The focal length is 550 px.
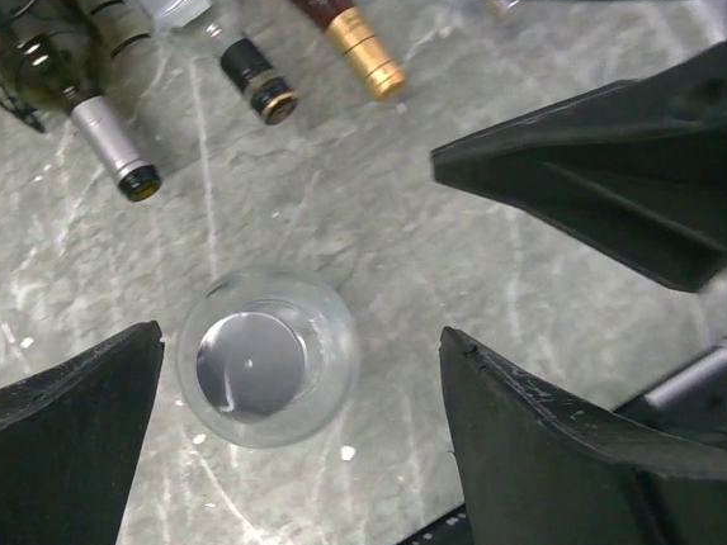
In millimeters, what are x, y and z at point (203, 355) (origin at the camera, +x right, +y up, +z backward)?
(-47, -24, -158)

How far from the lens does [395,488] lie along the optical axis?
0.40m

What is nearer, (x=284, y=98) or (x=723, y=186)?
(x=723, y=186)

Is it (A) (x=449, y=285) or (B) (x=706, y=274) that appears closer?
(B) (x=706, y=274)

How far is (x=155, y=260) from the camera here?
39.4 centimetres

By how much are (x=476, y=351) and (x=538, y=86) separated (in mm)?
381

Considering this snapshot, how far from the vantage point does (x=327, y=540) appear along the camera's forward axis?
1.265ft

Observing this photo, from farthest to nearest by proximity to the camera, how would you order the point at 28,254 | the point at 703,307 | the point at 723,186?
the point at 703,307
the point at 28,254
the point at 723,186

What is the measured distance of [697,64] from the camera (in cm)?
11.1

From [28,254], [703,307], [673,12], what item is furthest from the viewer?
[673,12]

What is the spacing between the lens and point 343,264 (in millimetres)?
410

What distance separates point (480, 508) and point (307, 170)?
334 mm

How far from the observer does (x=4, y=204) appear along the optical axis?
1.262 feet

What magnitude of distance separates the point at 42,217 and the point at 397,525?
1.126ft

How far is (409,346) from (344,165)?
0.477 ft

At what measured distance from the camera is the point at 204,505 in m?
0.38

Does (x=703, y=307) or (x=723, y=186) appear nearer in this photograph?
(x=723, y=186)

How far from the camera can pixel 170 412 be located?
0.38 m

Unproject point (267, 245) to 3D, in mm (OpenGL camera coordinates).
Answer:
(-73, 20, -405)

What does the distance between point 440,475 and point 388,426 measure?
52mm

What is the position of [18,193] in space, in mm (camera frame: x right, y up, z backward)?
(-257, 59, -387)

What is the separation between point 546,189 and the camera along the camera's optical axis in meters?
0.16

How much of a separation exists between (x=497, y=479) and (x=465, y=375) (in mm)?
27
